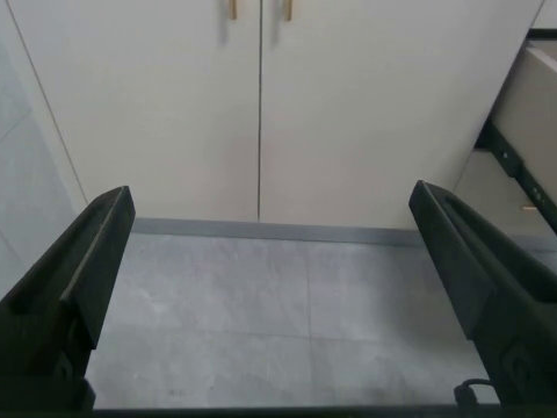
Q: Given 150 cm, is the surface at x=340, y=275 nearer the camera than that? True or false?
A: True
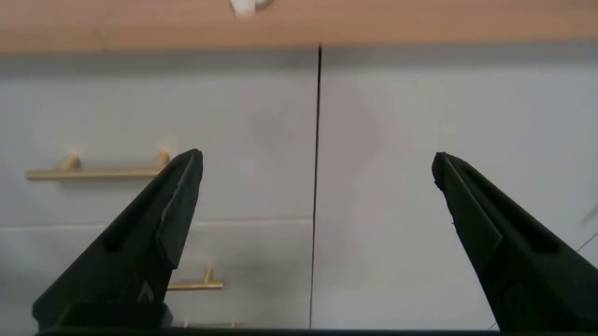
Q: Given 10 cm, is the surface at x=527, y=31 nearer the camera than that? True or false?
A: False
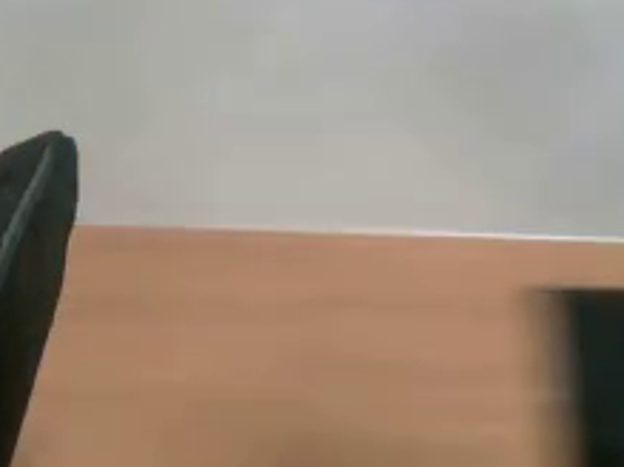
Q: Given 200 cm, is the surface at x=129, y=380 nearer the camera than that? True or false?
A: True
